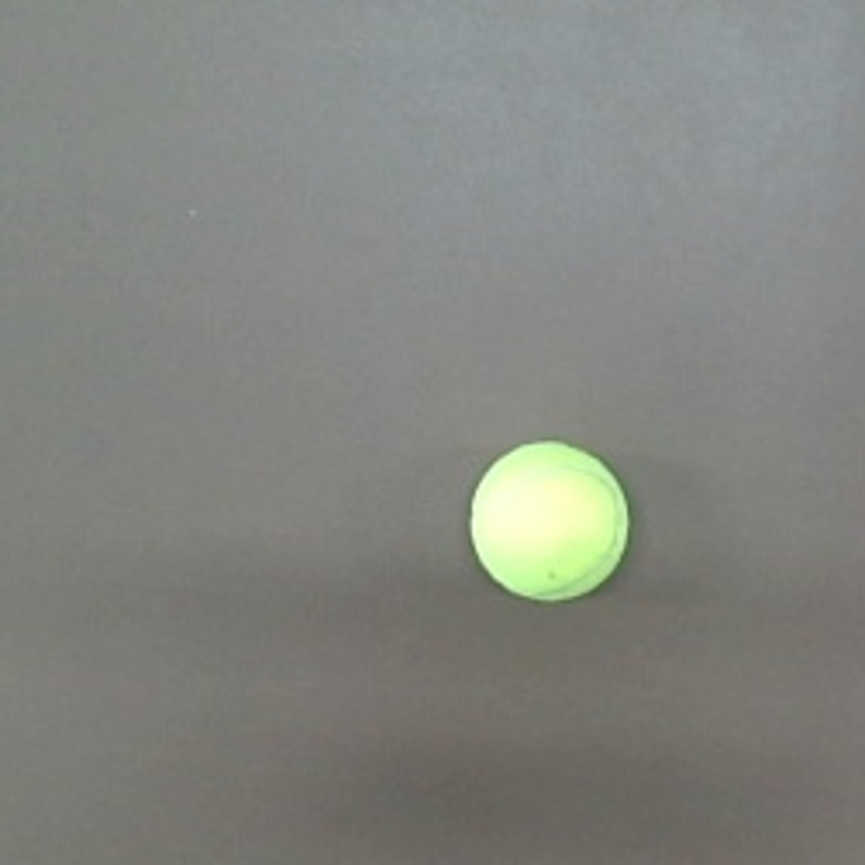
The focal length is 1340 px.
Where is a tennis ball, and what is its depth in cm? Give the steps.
Position in the image: (549, 511)
Endpoints: (551, 442), (551, 601)
Apparent span = 601 - 442 = 159 px
Physical span ≈ 6.5 cm
Distance from the camera = focal length × physical span / apparent span = 1340 × 6.5 / 159 = 54.8 cm
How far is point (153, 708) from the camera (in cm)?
60.9
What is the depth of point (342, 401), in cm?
58.1
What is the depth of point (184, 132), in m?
0.556
